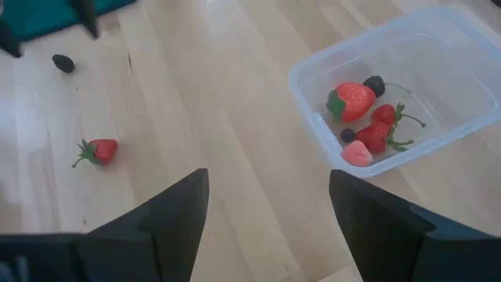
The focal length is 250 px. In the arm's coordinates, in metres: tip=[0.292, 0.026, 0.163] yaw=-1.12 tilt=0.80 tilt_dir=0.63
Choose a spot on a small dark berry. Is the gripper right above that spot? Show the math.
Small dark berry: pixel (63, 63)
Going straight down, the gripper lands at: (290, 226)
Gap right in the picture ~ -0.328 m
Gap up in the picture ~ 0.236 m
Picture right, in the arm's axes = (cos(yaw), sin(yaw)) = (cos(-1.12), sin(-1.12)) = (0.436, -0.900)
Picture up, in the arm's axes = (-sin(yaw), cos(yaw)) = (0.900, 0.436)
Move = gap right * picture right + gap up * picture up = -0.328 * (0.436, -0.900) + 0.236 * (0.900, 0.436) = (0.069, 0.398) m
Target = tip + move = (0.292, 0.026) + (0.069, 0.398) = (0.361, 0.424) m
Distance to move = sqrt(0.069**2 + 0.398**2) = 0.404 m
Lined up (within 0.02 m)? 0.404 >= 0.02, so no
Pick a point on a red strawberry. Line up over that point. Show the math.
Red strawberry: pixel (99, 149)
Going straight down, the gripper lands at: (290, 226)
Gap right in the picture ~ -0.227 m
Gap up in the picture ~ 0.090 m
Picture right, in the arm's axes = (cos(yaw), sin(yaw)) = (cos(-1.12), sin(-1.12)) = (0.436, -0.900)
Picture up, in the arm's axes = (-sin(yaw), cos(yaw)) = (0.900, 0.436)
Move = gap right * picture right + gap up * picture up = -0.227 * (0.436, -0.900) + 0.090 * (0.900, 0.436) = (-0.018, 0.244) m
Target = tip + move = (0.292, 0.026) + (-0.018, 0.244) = (0.274, 0.270) m
Distance to move = sqrt((-0.018)**2 + 0.244**2) = 0.245 m
Lined up before the move (within 0.02 m)? 0.245 >= 0.02, so no
